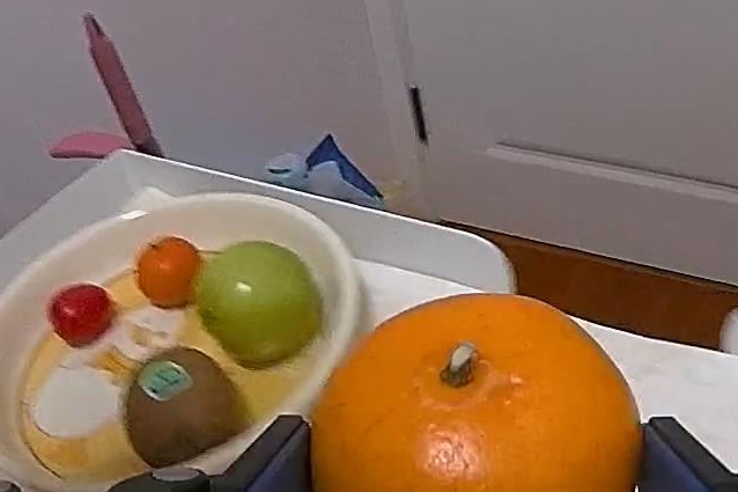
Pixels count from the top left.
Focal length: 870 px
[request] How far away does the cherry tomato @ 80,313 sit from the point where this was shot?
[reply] approx. 40.5 centimeters
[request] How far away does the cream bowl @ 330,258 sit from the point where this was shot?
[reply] approx. 40.8 centimeters
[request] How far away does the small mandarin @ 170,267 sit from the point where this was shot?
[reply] approx. 41.8 centimeters
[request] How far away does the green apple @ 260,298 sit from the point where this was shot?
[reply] approx. 36.7 centimeters
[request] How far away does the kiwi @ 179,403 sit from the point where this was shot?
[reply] approx. 32.7 centimeters
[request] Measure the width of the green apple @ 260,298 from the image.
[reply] approx. 5.8 centimeters
